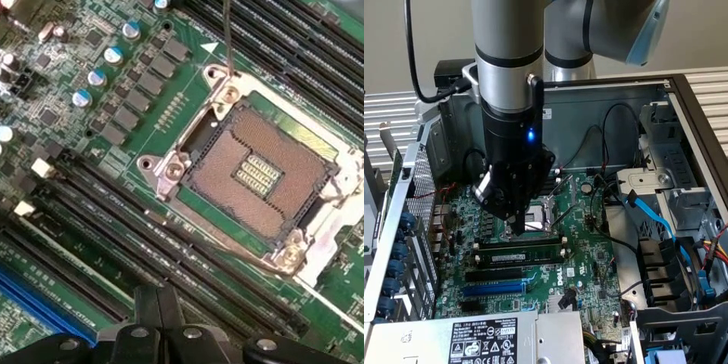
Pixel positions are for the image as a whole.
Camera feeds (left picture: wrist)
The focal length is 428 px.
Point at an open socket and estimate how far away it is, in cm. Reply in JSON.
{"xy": [260, 174], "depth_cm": 21.1}
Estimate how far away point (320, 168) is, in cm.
20.9
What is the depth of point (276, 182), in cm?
21.0
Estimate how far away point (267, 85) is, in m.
0.21
